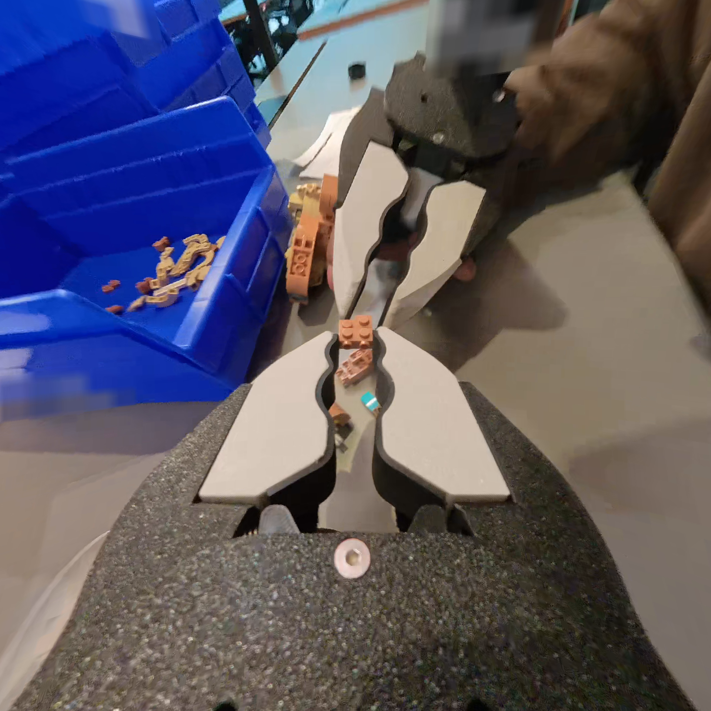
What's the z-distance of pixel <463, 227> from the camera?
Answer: roughly 0.154 meters
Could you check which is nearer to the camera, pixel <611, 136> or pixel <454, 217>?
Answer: pixel <454, 217>
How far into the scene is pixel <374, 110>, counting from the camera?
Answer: roughly 0.158 meters
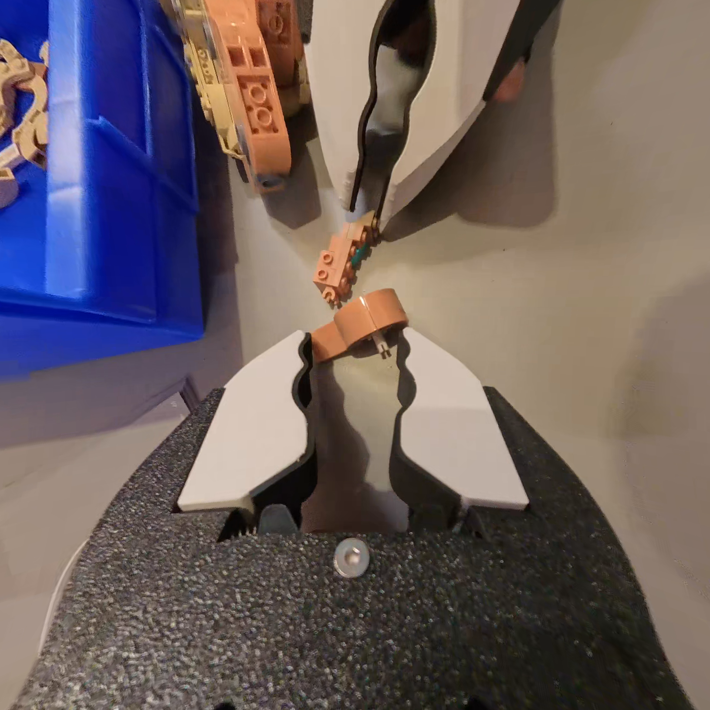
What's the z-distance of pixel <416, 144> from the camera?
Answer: roughly 0.116 meters
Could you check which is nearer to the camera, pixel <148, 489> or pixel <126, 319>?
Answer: pixel <148, 489>
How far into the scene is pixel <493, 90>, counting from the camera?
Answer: roughly 0.105 meters
